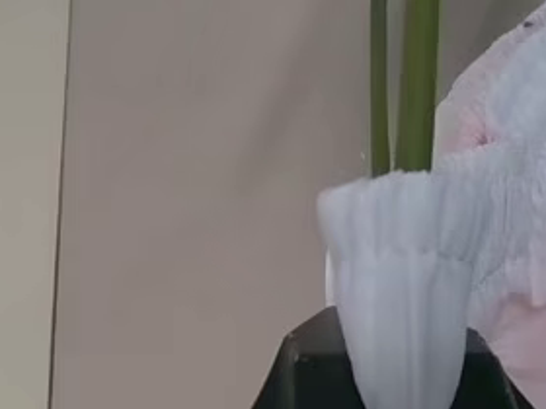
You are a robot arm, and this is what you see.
In this picture, how far from the camera is point [22, 261]?
1: 7.8 cm
2: 12.8 cm
3: 34.4 cm
4: 21.0 cm
3
What's the range from the camera to point [61, 141]?
1: 38.3 cm
2: 92.7 cm
3: 59.6 cm
4: 24.6 cm
1
Is it the case that point [334, 386] is closer to the camera than point [59, 6]?
1: No
2: Yes
2
What's the camera depth reading for point [123, 51]?
1: 40.6 cm
2: 25.4 cm
1
How do point [272, 90] and point [104, 343] compare, which is closer to the camera?
1: point [104, 343]
2: point [272, 90]
1
